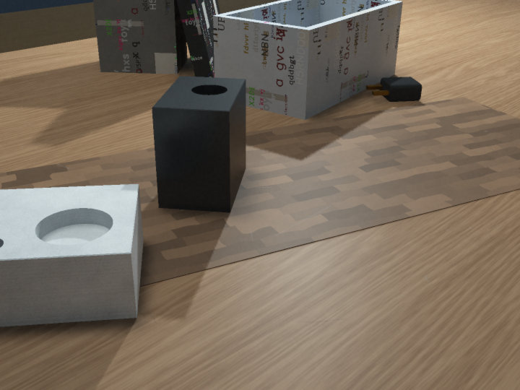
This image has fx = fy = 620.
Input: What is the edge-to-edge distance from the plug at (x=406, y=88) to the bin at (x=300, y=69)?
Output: about 1.1 cm
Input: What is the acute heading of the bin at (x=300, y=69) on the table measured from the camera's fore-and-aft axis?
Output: about 35 degrees
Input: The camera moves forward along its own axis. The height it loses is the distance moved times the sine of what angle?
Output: about 26 degrees
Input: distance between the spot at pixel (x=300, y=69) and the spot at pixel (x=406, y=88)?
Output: about 14.3 cm
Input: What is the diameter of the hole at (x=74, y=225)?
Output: about 4.3 cm
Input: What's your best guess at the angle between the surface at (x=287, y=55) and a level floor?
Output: about 90 degrees
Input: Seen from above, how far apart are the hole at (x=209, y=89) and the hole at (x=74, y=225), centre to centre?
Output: about 16.1 cm
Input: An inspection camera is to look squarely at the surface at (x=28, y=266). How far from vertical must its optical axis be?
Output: about 90 degrees
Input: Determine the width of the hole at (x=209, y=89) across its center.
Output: about 2.7 cm
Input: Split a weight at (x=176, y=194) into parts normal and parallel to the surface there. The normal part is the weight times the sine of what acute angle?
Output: about 0 degrees
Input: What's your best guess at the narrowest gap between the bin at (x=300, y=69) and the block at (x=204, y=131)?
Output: about 14.2 cm
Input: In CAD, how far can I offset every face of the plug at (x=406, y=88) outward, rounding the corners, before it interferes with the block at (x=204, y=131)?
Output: about 23.7 cm
